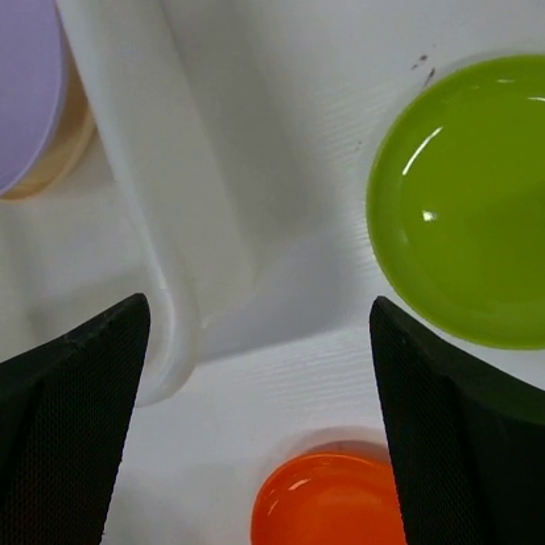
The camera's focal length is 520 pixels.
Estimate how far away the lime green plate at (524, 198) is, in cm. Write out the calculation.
Real span ~ 15.1 cm
Opposite edges: (527, 54), (527, 349)
Span in pixels = 349 - 54 = 295 px
Distance = focal length * real span / span in pixels = 520 * 15.1 / 295 = 26.6 cm
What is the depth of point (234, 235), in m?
0.36
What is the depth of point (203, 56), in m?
0.36
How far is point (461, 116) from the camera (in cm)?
28.2
